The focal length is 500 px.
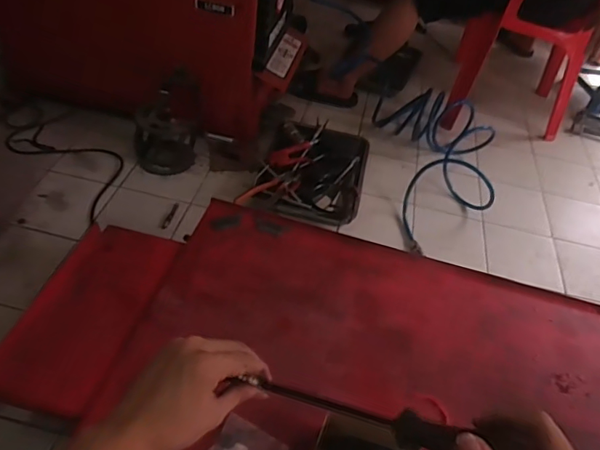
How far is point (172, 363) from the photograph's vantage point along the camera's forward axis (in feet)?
1.399

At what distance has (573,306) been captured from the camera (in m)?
1.019

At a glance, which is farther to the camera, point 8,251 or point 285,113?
point 285,113

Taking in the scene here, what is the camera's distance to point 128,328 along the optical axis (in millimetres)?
864

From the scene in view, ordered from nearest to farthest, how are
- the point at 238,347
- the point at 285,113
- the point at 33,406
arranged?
the point at 238,347 < the point at 33,406 < the point at 285,113

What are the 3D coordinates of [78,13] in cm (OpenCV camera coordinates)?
(-71.6, -68.6, 156.8)

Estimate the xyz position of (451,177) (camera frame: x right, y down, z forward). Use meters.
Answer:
(0.448, -0.143, 1.459)

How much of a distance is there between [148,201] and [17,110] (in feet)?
1.981

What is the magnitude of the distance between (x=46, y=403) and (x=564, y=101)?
165.6 centimetres

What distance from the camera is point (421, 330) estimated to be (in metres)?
0.934

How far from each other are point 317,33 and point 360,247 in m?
1.324

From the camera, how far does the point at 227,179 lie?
1.399 m

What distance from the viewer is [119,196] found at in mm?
1314

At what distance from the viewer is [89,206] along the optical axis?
1.305 meters

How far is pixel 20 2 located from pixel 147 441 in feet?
4.836

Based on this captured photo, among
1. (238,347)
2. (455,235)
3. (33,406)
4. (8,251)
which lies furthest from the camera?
(455,235)

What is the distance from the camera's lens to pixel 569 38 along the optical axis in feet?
4.911

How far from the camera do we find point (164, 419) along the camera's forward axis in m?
0.403

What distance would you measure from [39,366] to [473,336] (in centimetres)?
72.5

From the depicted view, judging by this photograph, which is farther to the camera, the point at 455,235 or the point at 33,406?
the point at 455,235

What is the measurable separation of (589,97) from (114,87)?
5.890ft

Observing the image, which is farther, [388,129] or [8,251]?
[388,129]

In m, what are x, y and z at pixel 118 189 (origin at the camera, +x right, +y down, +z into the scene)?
(-0.478, -0.099, 1.329)
